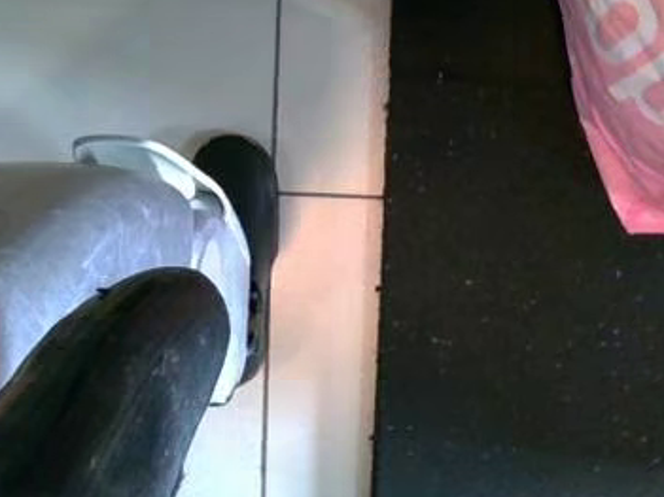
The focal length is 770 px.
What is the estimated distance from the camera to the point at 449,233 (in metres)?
0.610

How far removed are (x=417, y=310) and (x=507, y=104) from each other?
18.2cm

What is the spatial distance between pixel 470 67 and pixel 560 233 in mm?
154

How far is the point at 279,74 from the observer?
23.21 inches

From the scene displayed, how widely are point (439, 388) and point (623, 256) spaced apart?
0.615 feet

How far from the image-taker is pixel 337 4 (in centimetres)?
58.8

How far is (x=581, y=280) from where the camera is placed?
2.017 ft

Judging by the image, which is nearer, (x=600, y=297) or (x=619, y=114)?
(x=619, y=114)

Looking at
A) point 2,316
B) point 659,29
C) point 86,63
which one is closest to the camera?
point 2,316

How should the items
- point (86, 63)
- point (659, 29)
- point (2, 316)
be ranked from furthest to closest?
point (86, 63) → point (659, 29) → point (2, 316)

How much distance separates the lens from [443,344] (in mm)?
618

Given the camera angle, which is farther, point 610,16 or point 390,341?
point 390,341

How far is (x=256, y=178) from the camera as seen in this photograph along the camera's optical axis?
0.586m

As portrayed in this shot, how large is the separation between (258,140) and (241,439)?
24.1 centimetres

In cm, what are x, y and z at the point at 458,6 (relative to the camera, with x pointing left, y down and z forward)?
(-10.2, -19.4, 59.4)

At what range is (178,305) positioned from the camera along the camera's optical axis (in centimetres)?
9.0

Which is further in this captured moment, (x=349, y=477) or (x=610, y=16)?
(x=349, y=477)

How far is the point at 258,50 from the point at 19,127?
18.8 centimetres

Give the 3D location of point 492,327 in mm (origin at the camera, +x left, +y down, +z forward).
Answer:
(-132, 65, 617)

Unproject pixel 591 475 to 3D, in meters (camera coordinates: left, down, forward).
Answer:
(-0.218, 0.191, 0.629)

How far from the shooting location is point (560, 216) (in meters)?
0.609

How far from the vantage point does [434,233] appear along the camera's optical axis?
2.000 ft

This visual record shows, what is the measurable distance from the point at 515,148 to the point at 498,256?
0.089 m
